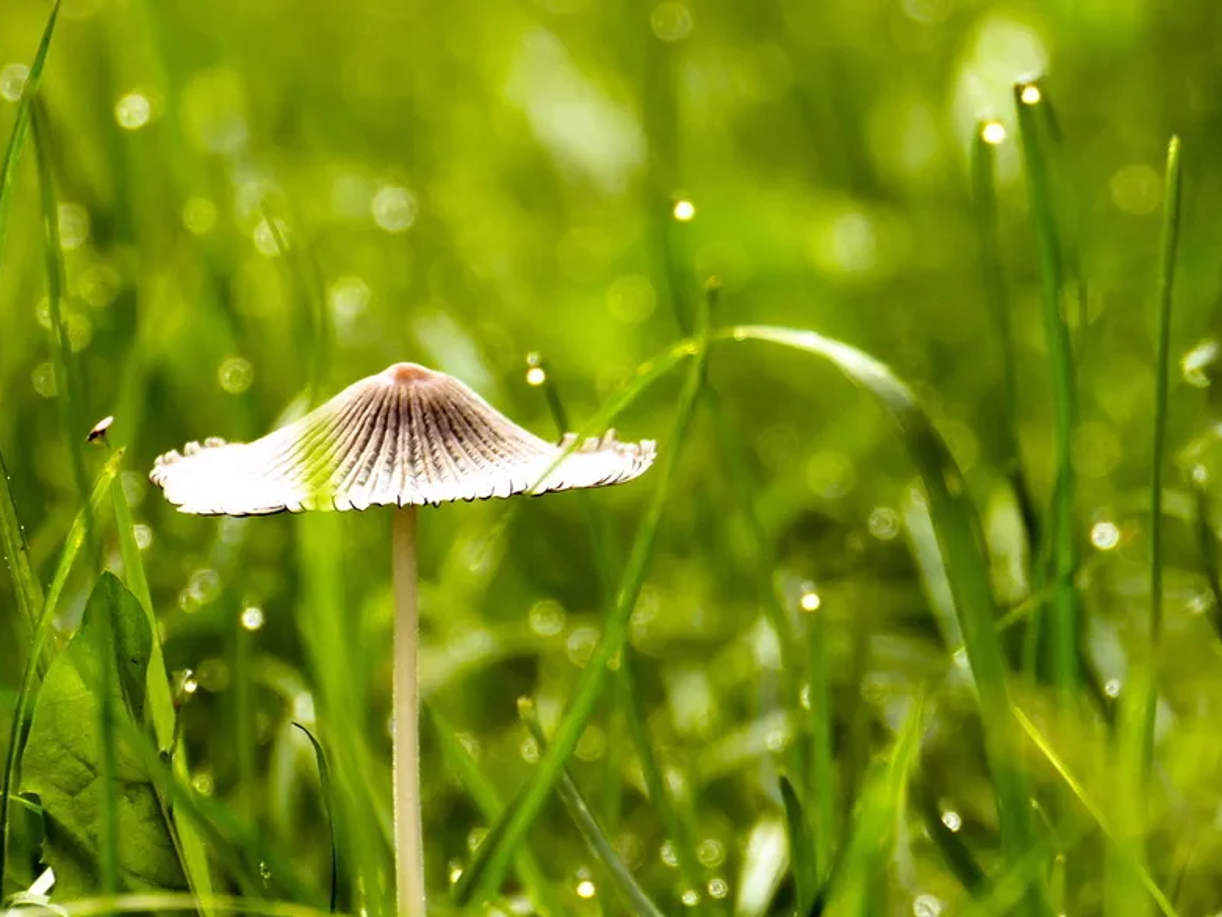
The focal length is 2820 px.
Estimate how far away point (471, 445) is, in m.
0.19
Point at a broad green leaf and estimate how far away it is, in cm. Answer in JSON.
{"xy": [138, 833], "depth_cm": 18.5}
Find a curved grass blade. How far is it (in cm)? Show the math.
Pixel: (1060, 406)
Endpoints: (1039, 83), (1064, 692)
Size in the image = √((1064 - 1039)² + (692 - 83)²) = 610 px
Actual size ≈ 4.7 cm
Depth = focal length × actual size / size in the image = 2820 × 4.7 / 610 = 21.7 cm
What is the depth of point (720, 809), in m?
0.28
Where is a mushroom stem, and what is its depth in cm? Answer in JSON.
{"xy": [415, 889], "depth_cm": 17.7}
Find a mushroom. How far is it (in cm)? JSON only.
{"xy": [401, 471], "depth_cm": 18.0}
